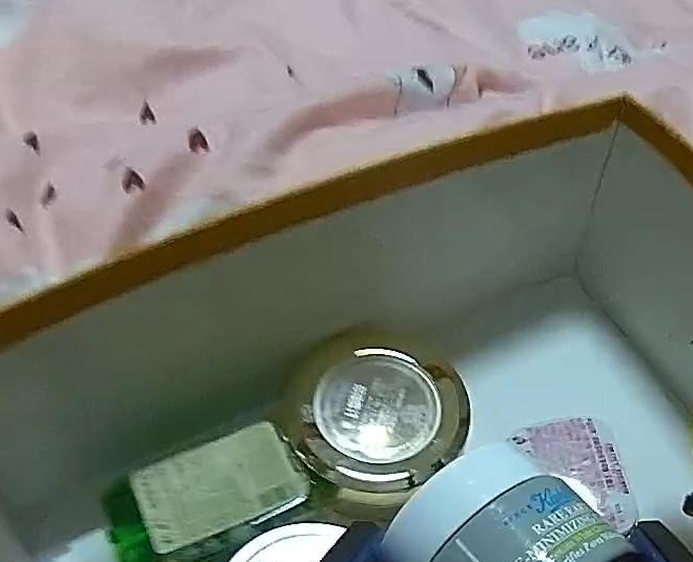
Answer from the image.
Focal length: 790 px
In this image, which is closer: the surface at x=463, y=312 or the surface at x=332, y=498? The surface at x=332, y=498.
depth from camera for the surface at x=549, y=137
A rough figure will do. ~304 millimetres.
Find the depth of the surface at x=255, y=525. A rough figure will do. ~273 millimetres.
What depth does the camera see the surface at x=620, y=477 at? A rough figure will do. ~297 millimetres.
I need to know if the surface at x=479, y=480 is closer than 200 millimetres to the camera. Return a boolean. True
